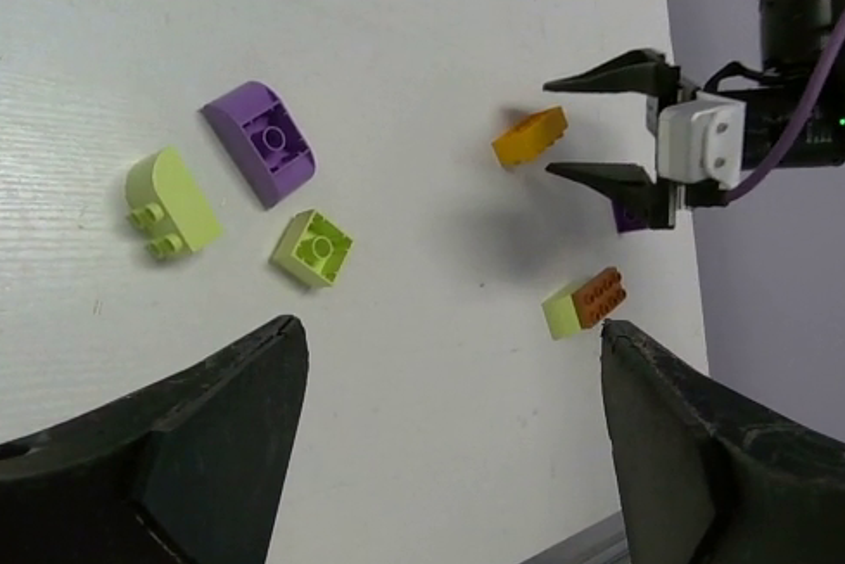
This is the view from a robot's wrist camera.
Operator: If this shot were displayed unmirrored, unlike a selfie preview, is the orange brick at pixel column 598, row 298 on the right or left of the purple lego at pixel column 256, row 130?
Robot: right
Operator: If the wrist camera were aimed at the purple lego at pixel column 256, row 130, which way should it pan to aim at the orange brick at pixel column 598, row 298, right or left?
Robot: right
